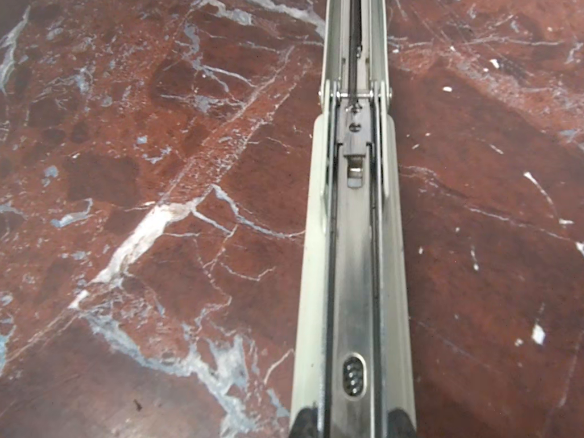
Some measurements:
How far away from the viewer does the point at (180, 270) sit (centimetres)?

14.6 cm.

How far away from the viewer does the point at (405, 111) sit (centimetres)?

15.6 cm.

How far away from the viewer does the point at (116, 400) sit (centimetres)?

13.2 cm.

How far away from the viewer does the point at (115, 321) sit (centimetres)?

14.3 cm.

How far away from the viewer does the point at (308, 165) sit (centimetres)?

15.4 cm.

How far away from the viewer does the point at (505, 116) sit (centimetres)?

14.6 cm.

